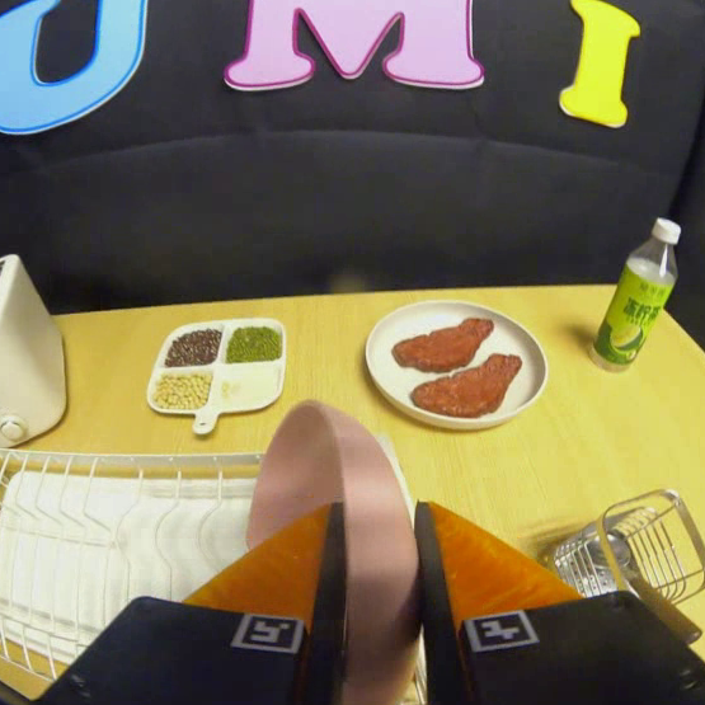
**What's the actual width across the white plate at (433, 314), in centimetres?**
19

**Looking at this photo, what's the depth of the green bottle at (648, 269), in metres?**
0.37

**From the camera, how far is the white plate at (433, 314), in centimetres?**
50

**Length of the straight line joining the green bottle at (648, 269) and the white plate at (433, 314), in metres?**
0.26

